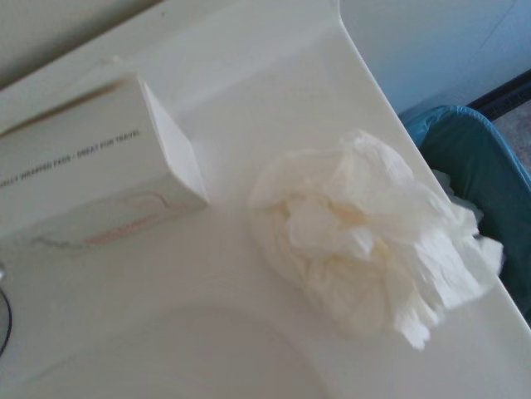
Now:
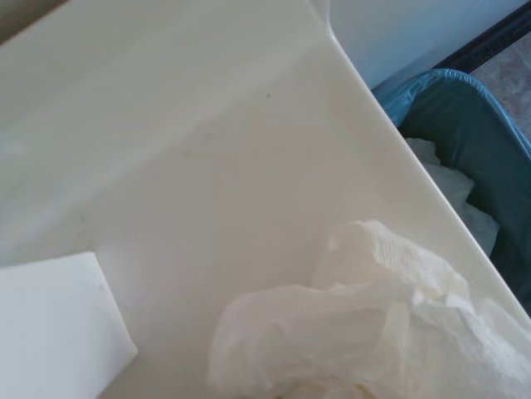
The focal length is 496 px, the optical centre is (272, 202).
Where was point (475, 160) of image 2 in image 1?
[484, 191]
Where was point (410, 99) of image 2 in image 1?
[425, 128]
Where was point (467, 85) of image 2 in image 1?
[475, 120]
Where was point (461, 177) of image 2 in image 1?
[472, 207]
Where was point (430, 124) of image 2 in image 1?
[445, 157]
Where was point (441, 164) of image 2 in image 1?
[455, 194]
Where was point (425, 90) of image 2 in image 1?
[439, 122]
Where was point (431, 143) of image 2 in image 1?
[446, 175]
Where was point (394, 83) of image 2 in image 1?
[413, 116]
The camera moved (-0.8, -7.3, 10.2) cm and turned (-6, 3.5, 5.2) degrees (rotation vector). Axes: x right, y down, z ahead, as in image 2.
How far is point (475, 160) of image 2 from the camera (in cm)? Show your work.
Same point in image 1: (484, 191)
Lens distortion: small
Corrected for the turn = (484, 191) rotated by (6, -3.5, -5.2) degrees = (447, 122)
Shift in y = 122 − 160 = -38 px
Pixels from centre = 122 − 202 = -80 px
Depth = (focal length × move down − pixels from centre × move ahead) ÷ shift = (496 × (-7.3) − (-80) × 10.2) ÷ (-38) = (-3620.8 − (-816)) ÷ (-38) = -2804.8 ÷ (-38) = 73.8 cm
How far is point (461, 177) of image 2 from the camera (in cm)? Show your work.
Same point in image 1: (472, 207)
Lens distortion: small
Corrected for the turn = (472, 207) rotated by (6, -3.5, -5.2) degrees = (436, 139)
Shift in y = 139 − 177 = -38 px
Pixels from centre = 139 − 202 = -63 px
Depth = (focal length × move down − pixels from centre × move ahead) ÷ shift = (496 × (-7.3) − (-63) × 10.2) ÷ (-38) = (-3620.8 − (-642.6)) ÷ (-38) = -2978.2 ÷ (-38) = 78.4 cm
